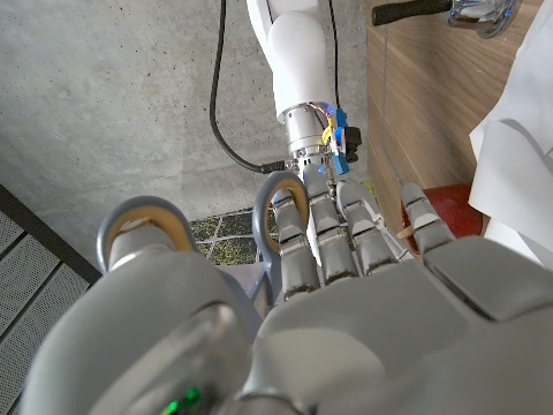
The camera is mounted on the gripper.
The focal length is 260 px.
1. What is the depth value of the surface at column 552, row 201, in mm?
~180 millimetres
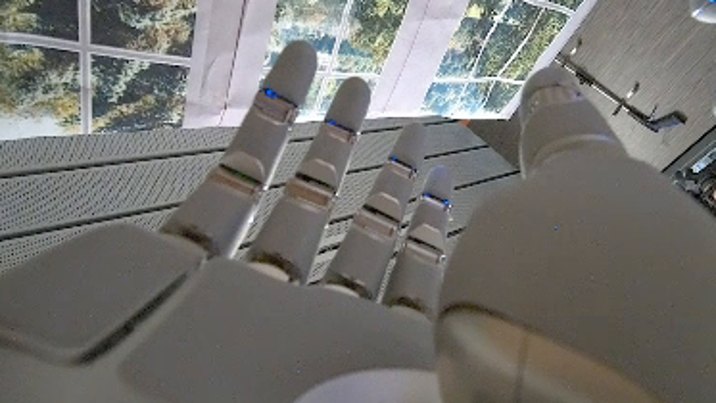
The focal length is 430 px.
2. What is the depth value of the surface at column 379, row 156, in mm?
~2020 millimetres
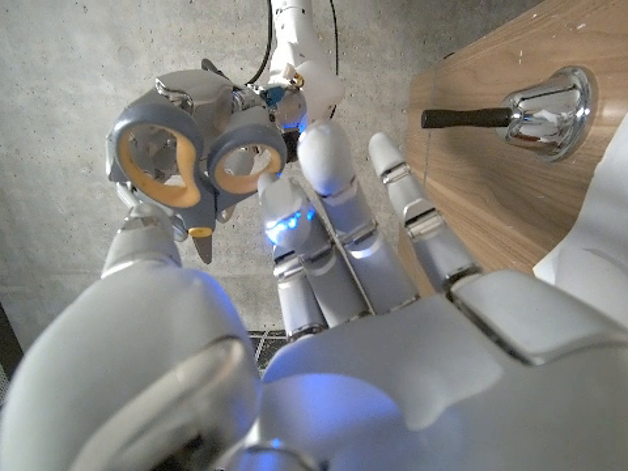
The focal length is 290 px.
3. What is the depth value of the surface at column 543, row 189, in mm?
~289 millimetres
